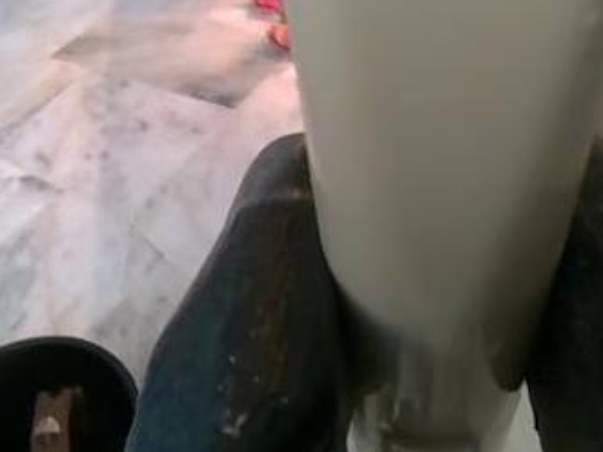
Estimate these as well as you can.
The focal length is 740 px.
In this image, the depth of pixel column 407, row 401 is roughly 0.076 metres.
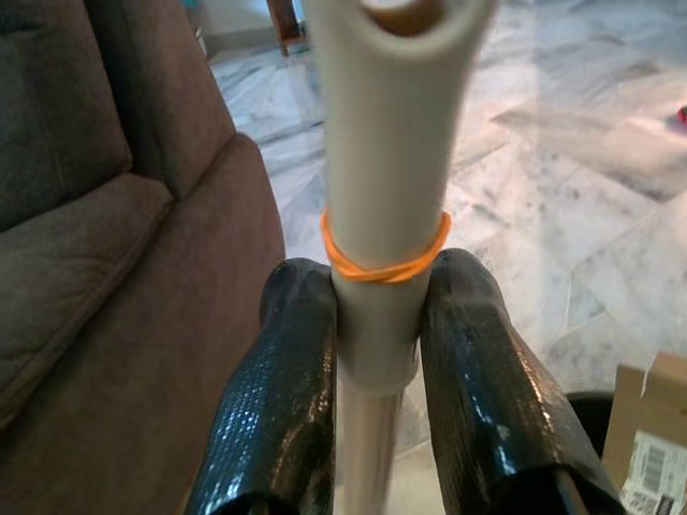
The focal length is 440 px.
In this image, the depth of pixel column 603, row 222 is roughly 1.070 metres.
